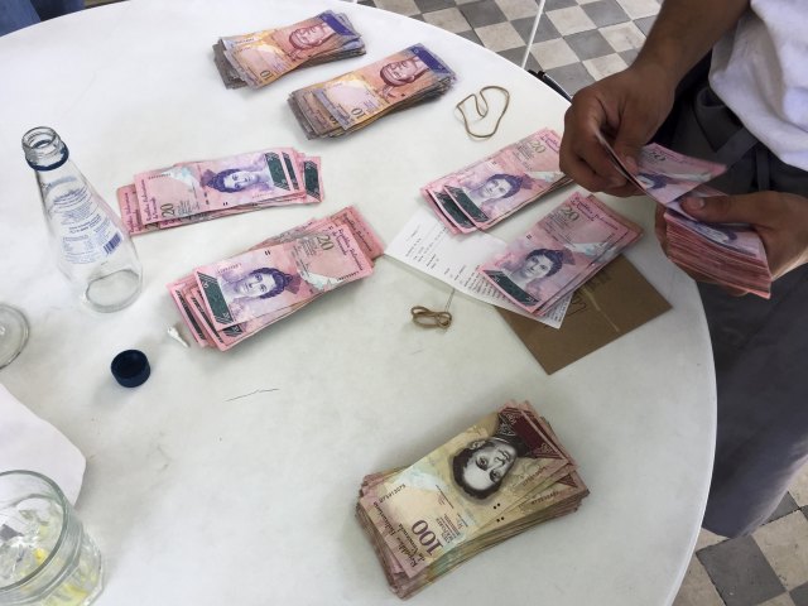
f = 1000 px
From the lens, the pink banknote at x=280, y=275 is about 85.9cm away.
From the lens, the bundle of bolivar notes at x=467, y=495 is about 74.5cm away.
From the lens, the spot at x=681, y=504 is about 76.1cm away.
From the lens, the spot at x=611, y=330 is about 84.9cm away.
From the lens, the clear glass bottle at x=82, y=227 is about 80.3cm away.
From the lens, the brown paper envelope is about 85.7cm away.
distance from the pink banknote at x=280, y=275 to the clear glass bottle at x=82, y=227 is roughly 16.7cm
